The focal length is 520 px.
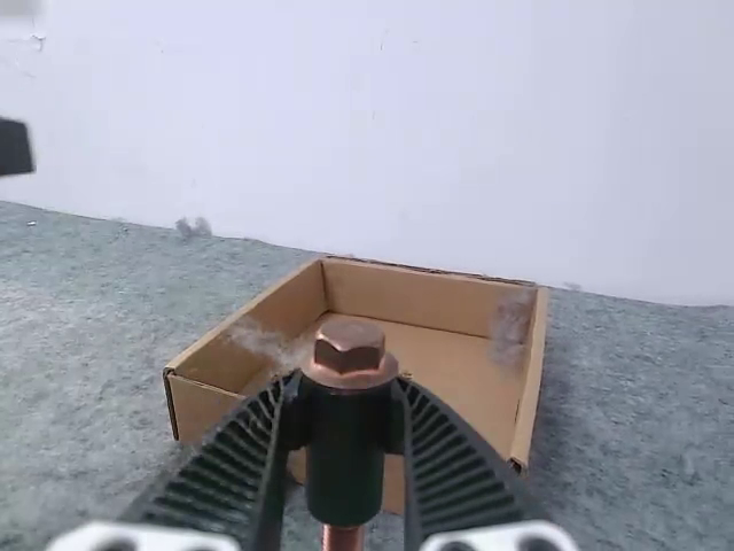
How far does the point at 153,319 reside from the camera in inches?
13.57

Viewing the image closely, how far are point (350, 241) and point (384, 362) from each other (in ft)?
1.196

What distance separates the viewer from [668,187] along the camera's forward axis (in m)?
0.367

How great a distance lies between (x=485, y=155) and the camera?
0.401 m

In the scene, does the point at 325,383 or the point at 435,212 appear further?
the point at 435,212

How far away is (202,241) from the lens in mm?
500

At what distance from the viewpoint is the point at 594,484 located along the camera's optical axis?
21.5 centimetres

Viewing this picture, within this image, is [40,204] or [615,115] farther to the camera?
[40,204]

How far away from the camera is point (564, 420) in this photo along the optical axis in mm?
255

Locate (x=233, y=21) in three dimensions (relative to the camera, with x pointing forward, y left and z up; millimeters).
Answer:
(432, 121, 212)

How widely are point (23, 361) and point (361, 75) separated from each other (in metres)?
0.304

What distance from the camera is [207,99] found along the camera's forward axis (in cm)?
46.7

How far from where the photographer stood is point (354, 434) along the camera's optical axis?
10.4 centimetres

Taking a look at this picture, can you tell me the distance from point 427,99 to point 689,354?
10.00 inches

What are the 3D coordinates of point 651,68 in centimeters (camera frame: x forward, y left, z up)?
(34.4, -18.2, 13.8)

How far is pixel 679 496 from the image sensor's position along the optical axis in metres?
0.210

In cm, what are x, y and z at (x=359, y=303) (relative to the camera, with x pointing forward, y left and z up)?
(34.3, 1.2, -1.8)

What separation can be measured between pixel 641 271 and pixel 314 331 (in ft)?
0.823

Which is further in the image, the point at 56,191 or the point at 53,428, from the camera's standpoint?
the point at 56,191

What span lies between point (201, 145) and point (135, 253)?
0.116 metres

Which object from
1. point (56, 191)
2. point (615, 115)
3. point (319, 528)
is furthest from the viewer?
point (56, 191)

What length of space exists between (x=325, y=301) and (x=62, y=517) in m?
0.192

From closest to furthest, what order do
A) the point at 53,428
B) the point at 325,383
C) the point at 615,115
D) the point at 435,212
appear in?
the point at 325,383 < the point at 53,428 < the point at 615,115 < the point at 435,212
